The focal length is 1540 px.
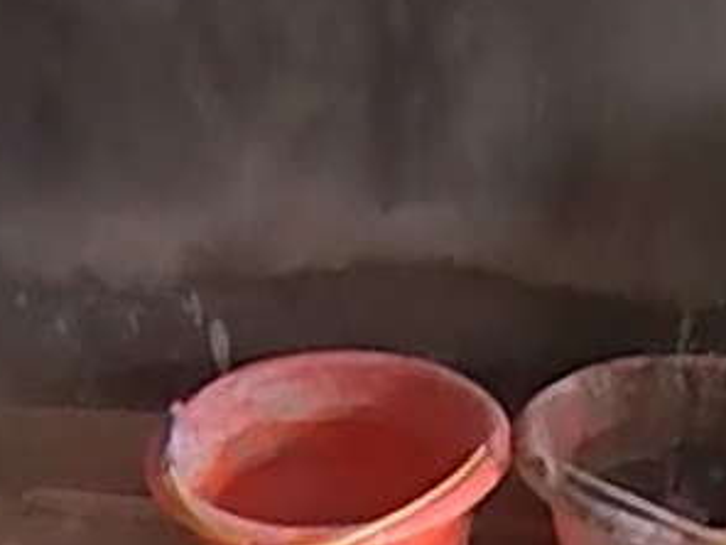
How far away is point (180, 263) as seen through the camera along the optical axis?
1.48 metres

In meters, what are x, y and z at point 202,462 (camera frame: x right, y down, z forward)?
(-0.141, 0.167, 1.365)

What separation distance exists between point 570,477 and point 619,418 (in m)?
0.20

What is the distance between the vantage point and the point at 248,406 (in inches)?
56.02

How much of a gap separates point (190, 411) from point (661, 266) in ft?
1.51

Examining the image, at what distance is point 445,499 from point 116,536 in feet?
1.42

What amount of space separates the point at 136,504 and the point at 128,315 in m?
0.21

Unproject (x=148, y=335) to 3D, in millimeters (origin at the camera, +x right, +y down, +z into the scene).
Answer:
(-213, 63, 1562)

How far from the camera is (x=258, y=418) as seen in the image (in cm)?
142.4

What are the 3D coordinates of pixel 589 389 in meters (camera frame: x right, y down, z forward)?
(0.208, 0.107, 1.404)

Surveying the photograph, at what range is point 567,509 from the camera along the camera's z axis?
1191 mm

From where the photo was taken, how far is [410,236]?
142.6 cm

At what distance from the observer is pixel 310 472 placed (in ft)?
4.70

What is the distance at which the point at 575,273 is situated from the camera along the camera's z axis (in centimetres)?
146.9

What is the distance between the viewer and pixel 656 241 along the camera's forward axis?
56.87 inches

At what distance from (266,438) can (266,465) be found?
25mm

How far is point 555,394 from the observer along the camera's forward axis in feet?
4.57
